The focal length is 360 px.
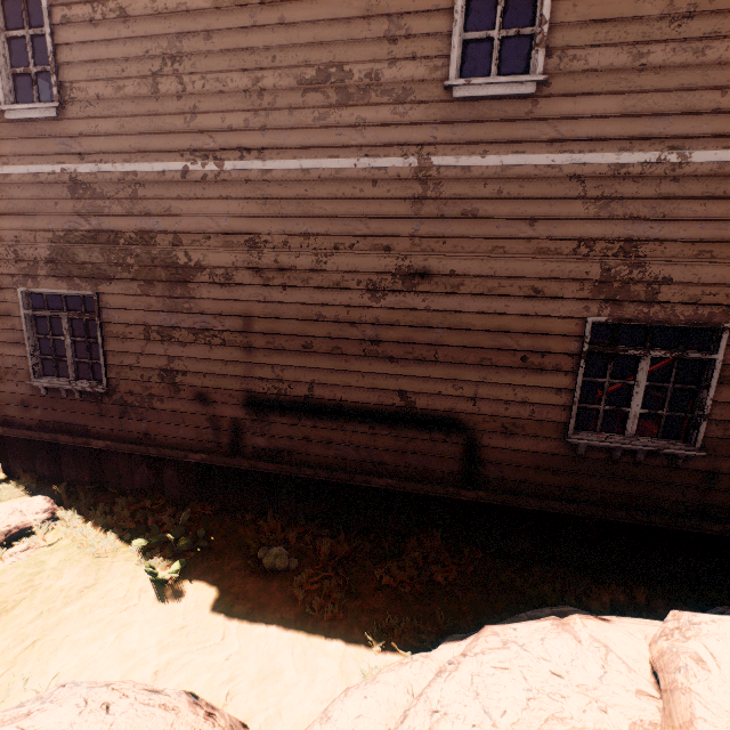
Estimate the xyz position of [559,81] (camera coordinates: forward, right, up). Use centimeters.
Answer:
(380, 203, 295)

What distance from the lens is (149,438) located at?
5.73 m

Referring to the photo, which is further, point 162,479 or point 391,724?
point 162,479

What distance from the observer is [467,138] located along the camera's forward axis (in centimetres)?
406

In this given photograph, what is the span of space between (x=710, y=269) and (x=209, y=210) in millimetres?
5870

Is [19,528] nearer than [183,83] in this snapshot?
No

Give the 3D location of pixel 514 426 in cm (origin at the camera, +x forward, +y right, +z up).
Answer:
(461, 190, -77)

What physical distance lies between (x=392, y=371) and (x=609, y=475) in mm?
2959

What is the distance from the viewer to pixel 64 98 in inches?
191

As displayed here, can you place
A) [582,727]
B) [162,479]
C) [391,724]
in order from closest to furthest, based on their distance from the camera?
[582,727] → [391,724] → [162,479]

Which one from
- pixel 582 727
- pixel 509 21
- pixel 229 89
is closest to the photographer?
pixel 582 727

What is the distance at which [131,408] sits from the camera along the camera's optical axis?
18.7 ft

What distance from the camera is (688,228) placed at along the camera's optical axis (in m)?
3.85

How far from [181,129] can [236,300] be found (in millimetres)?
2216

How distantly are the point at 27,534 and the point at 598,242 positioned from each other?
815cm

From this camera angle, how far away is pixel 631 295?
160 inches

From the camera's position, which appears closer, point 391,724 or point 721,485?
point 391,724

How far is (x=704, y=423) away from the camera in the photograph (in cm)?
416

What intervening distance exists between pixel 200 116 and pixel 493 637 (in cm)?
635

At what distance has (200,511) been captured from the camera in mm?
5785

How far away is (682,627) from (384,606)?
2818mm

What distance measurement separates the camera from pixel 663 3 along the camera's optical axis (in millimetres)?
3521

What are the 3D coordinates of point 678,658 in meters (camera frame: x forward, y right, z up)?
(2.08, 1.78, -1.67)
